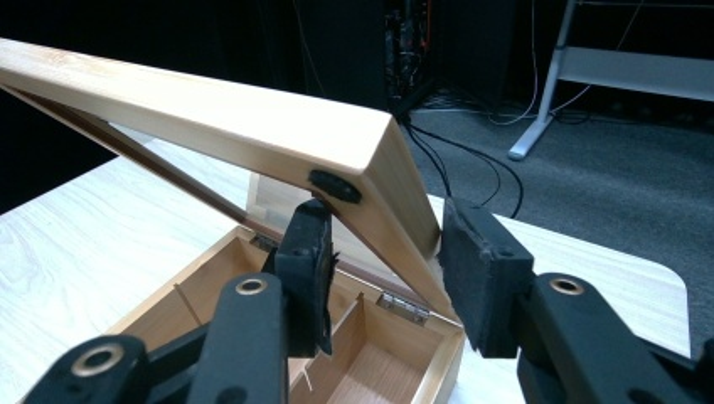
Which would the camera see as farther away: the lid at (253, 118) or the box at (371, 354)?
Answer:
The box.
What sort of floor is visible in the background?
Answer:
The floor looks like dark grey-blue carpet.
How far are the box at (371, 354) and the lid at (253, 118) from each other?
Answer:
0.285 m.
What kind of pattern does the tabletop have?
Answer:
A pale wood grain
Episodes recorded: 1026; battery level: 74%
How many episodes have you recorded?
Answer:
1026 episodes
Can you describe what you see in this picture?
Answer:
My two dark gripper fingers are at the raised lid of a hinged wooden box with divided compartments, which sits on a pale table.
